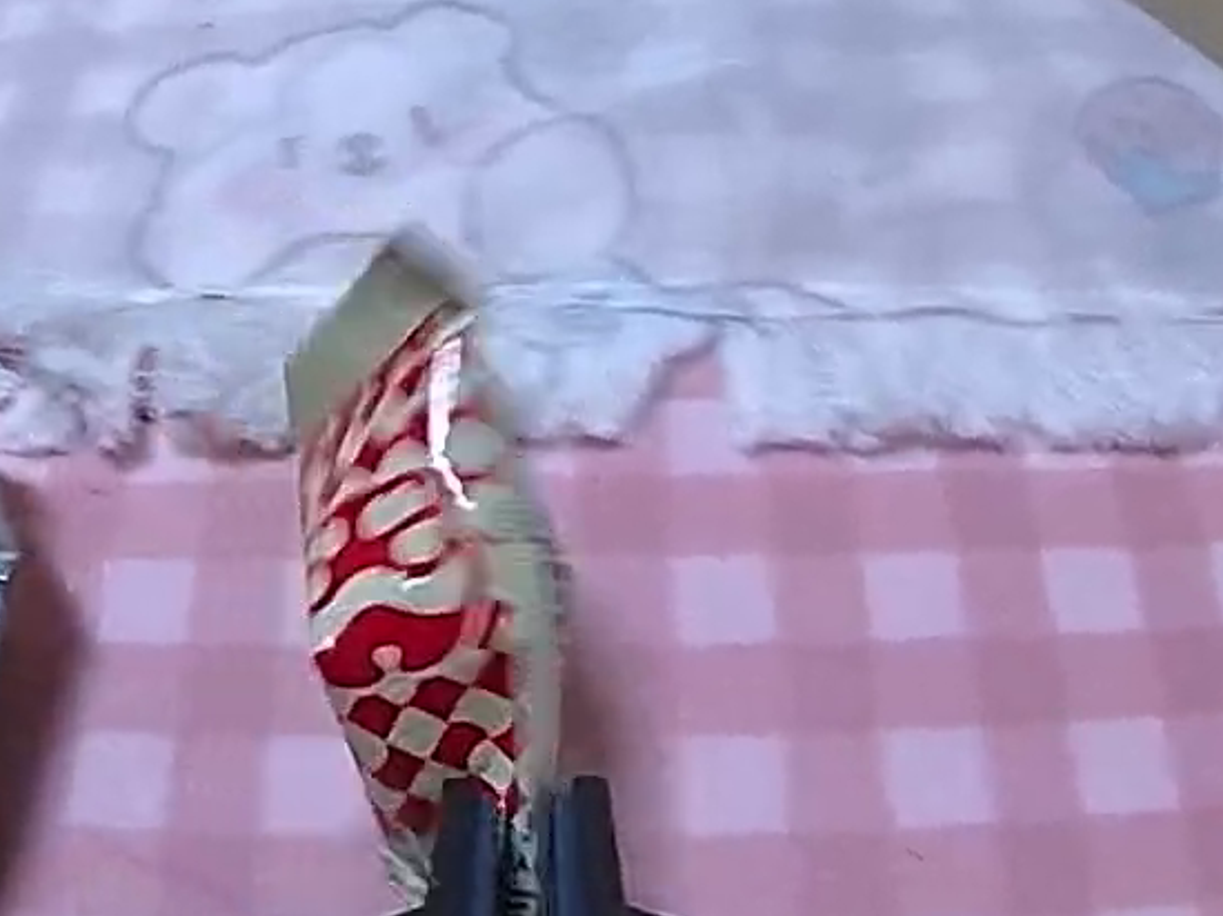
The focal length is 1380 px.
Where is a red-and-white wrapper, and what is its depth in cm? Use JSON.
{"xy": [428, 554], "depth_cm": 12.9}
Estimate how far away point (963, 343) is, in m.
0.18
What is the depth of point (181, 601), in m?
0.17
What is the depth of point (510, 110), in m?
0.22
